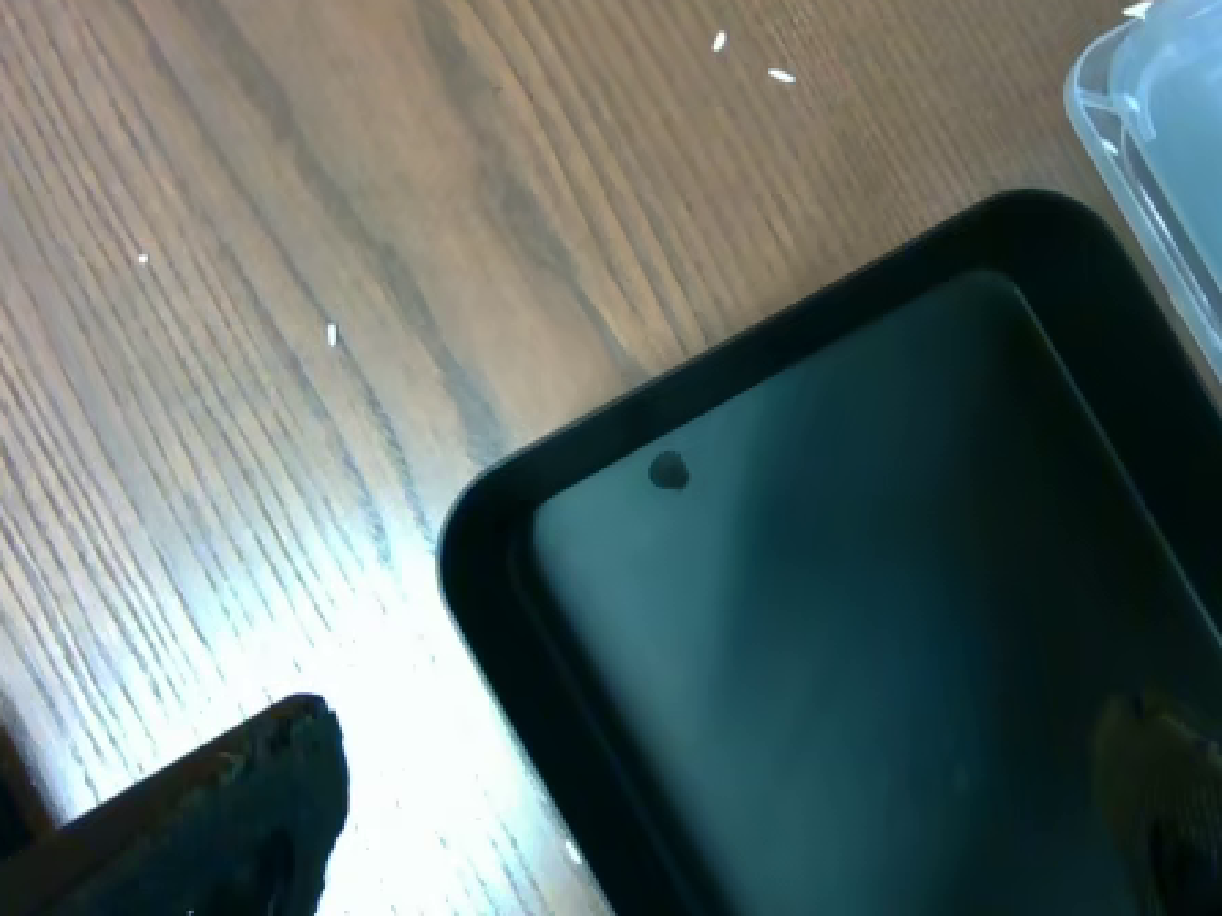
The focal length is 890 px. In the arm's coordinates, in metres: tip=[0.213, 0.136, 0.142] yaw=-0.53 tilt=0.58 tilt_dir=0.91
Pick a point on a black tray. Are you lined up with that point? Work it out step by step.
Black tray: pixel (821, 578)
Where the gripper would land: (662, 610)
Offset right in the picture ≈ 0.045 m
Offset up in the picture ≈ 0.010 m
Picture right, in the arm's axes = (cos(yaw), sin(yaw)) = (cos(-0.53), sin(-0.53)) = (0.863, -0.506)
Picture up, in the arm's axes = (-sin(yaw), cos(yaw)) = (0.506, 0.863)
Move = offset right · picture right + offset up · picture up = 0.045 · (0.863, -0.506) + 0.010 · (0.506, 0.863) = (0.044, -0.014) m
Target = tip + move = (0.213, 0.136) + (0.044, -0.014) = (0.257, 0.122) m
Distance to move = √(0.044² + (-0.014)²) = 0.046 m
Lined up (within 0.02 m)? 0.046 ≥ 0.02, so no
